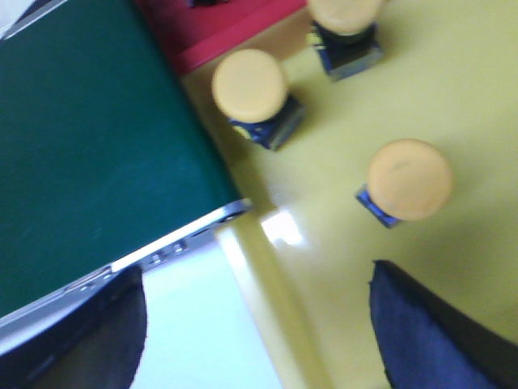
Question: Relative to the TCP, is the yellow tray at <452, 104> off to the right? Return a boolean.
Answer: true

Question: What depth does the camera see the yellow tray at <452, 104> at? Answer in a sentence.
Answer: The distance between the lens and the yellow tray at <452, 104> is 25.6 cm.

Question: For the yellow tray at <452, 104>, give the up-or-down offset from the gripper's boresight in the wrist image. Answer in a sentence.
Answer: To bring the jaws onto the yellow tray at <452, 104> vertically in the wrist view, the gripper should travel 2.9 cm up.

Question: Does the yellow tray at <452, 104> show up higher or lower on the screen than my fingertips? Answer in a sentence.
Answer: In the frame, the yellow tray at <452, 104> appears higher than the fingertips.

